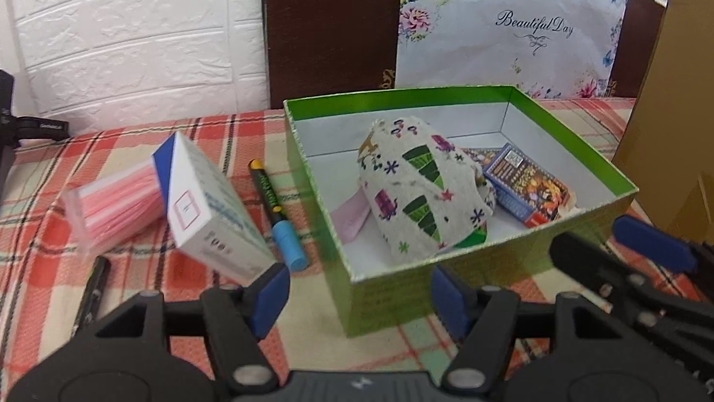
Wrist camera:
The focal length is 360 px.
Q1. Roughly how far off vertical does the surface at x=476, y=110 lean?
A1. 3°.

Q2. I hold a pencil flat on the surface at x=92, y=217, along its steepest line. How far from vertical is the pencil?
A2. 79°.

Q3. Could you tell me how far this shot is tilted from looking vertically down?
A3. 49°.

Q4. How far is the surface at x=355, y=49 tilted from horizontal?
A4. 89°.

